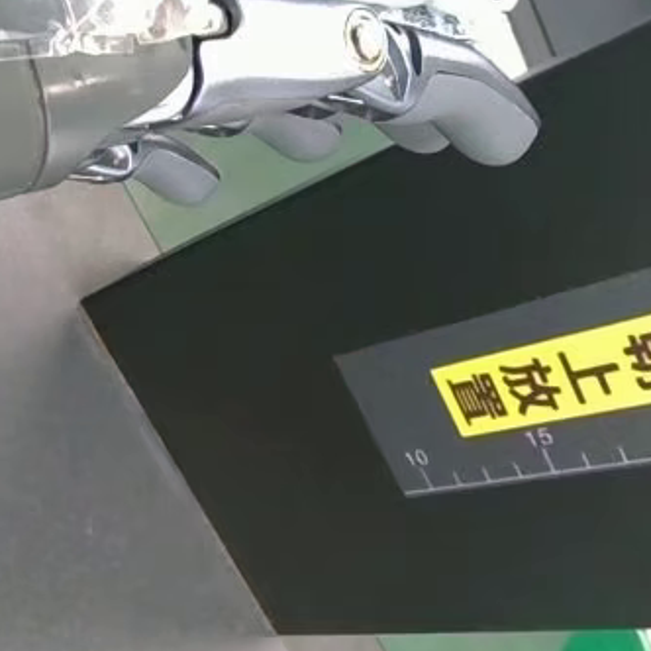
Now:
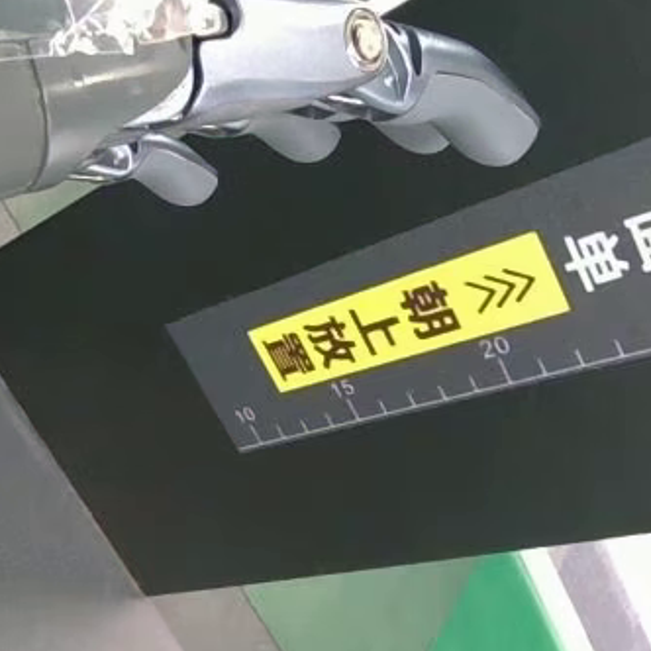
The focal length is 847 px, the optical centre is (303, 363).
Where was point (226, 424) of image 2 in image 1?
[393, 466]
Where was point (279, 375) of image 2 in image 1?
[463, 418]
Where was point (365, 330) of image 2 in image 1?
[575, 376]
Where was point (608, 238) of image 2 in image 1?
out of view
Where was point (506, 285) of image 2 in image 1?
out of view
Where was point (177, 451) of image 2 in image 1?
[331, 490]
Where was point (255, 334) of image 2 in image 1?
[440, 372]
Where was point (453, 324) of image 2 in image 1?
out of view
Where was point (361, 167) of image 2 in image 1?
[594, 196]
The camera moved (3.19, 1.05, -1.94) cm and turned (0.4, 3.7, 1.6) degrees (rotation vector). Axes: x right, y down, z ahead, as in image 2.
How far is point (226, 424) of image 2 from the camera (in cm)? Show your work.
In image 1: (393, 466)
Lens distortion: small
Corrected for the turn = (393, 466) rotated by (-0.4, -3.7, -1.6) degrees = (341, 470)
Disparity in x = 341 - 226 = 115 px
Pixels from centre = 341 - 303 = 38 px
Depth = (focal length · move right - pixels from centre · move ahead) / disparity = (847 · 3.19 - 38 · (-1.94)) / 115 = (2701.93 - (-73.72)) / 115 = 2775.65 / 115 = 24.1 cm
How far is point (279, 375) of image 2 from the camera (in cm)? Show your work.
In image 1: (463, 418)
Lens distortion: small
Corrected for the turn = (463, 418) rotated by (-0.4, -3.7, -1.6) degrees = (409, 420)
Disparity in x = 409 - 279 = 130 px
Pixels from centre = 409 - 303 = 106 px
Depth = (focal length · move right - pixels from centre · move ahead) / disparity = (847 · 3.19 - 106 · (-1.94)) / 130 = (2701.93 - (-205.64)) / 130 = 2907.57 / 130 = 22.4 cm
